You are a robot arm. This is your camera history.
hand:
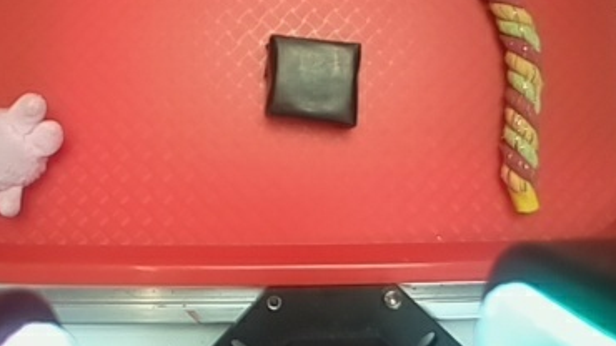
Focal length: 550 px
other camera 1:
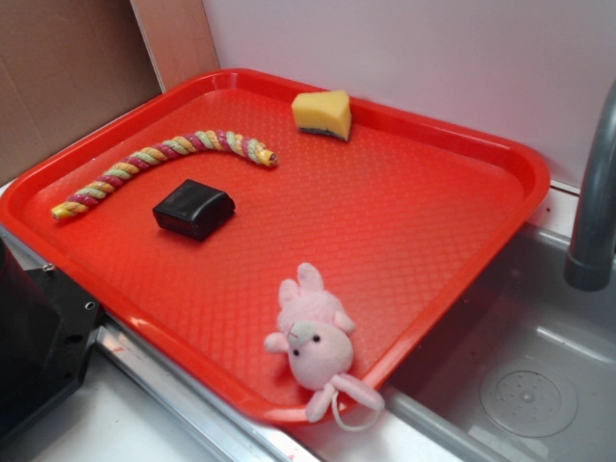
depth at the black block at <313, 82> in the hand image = 10.6 inches
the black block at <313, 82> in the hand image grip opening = 1.7 inches
